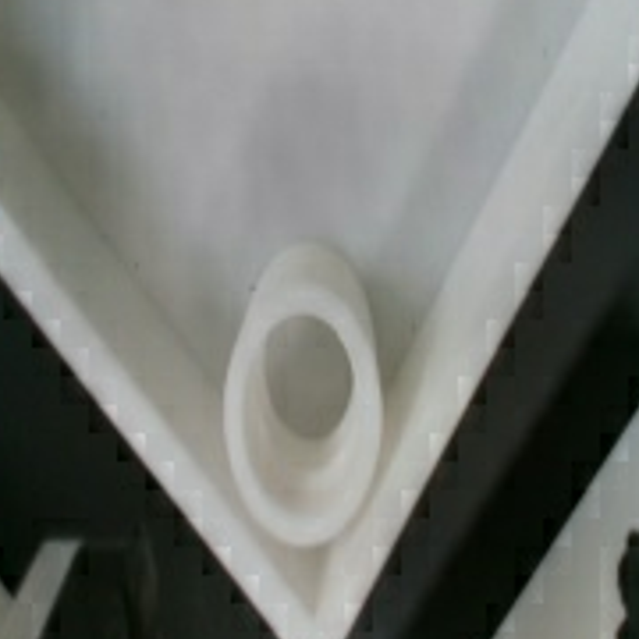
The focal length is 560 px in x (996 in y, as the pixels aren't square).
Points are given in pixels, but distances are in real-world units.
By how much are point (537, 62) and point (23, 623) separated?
121 millimetres

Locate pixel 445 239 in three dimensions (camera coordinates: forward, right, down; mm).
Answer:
(139, 32, -11)

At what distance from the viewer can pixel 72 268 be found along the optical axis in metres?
0.125

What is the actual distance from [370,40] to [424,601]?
0.085 metres

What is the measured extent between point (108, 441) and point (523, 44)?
0.387ft

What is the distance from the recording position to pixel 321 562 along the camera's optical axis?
0.452 ft

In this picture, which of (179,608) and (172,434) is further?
(179,608)

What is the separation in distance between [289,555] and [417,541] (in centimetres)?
3.8

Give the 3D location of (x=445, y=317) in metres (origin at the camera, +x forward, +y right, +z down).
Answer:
(0.133, 0.030, 0.000)

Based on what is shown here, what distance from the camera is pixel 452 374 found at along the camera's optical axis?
11.3 centimetres

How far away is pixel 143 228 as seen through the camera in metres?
0.140

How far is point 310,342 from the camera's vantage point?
0.144m

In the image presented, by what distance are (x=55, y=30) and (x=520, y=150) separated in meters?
0.111

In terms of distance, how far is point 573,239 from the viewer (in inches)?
5.45

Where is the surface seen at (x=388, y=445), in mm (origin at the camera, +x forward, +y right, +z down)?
(129, 16, 16)

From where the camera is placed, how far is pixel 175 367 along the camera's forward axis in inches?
5.52

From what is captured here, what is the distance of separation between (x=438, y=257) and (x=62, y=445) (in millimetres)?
100

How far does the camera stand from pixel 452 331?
12.4 centimetres

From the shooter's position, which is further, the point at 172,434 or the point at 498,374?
the point at 498,374

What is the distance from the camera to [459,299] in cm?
12.9
